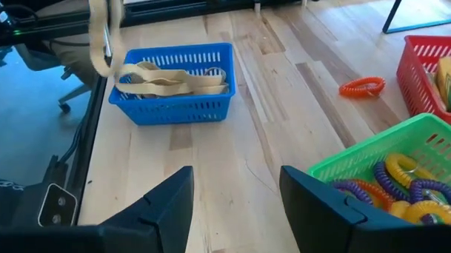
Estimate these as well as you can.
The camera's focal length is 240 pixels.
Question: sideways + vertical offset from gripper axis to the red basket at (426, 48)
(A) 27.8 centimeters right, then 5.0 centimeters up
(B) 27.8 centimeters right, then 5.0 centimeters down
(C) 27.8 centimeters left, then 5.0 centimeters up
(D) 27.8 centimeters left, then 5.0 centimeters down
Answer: (A) 27.8 centimeters right, then 5.0 centimeters up

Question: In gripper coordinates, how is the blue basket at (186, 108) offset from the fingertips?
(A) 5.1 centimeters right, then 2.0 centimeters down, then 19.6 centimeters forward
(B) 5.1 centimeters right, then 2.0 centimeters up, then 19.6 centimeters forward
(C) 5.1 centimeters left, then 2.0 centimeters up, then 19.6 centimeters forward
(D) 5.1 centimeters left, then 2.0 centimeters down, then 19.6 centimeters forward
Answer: (D) 5.1 centimeters left, then 2.0 centimeters down, then 19.6 centimeters forward

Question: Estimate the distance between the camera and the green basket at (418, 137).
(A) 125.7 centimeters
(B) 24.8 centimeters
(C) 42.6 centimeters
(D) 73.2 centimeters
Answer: (B) 24.8 centimeters

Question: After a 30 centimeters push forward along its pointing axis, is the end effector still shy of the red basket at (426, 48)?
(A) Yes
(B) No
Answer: (B) No

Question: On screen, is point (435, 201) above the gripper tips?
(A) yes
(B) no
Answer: (B) no

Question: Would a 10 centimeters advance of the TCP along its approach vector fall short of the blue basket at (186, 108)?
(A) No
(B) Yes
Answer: (B) Yes

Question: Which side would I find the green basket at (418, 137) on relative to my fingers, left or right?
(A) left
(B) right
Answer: (B) right

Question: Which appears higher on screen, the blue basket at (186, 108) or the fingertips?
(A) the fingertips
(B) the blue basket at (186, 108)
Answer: (B) the blue basket at (186, 108)

